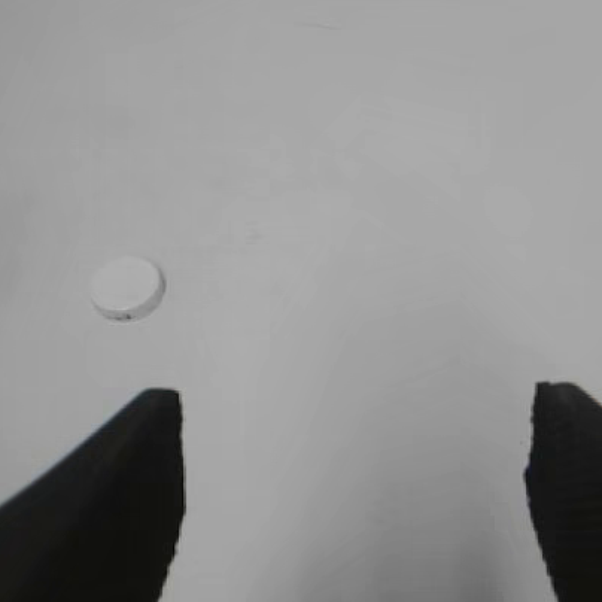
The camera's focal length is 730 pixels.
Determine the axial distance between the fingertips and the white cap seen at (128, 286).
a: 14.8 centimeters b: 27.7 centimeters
b: 27.7 centimeters
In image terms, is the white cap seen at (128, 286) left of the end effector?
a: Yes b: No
a: Yes
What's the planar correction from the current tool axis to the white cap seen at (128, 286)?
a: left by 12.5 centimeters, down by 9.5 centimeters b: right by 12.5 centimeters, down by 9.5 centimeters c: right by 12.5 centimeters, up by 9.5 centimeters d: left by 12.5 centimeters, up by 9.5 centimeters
a: left by 12.5 centimeters, down by 9.5 centimeters
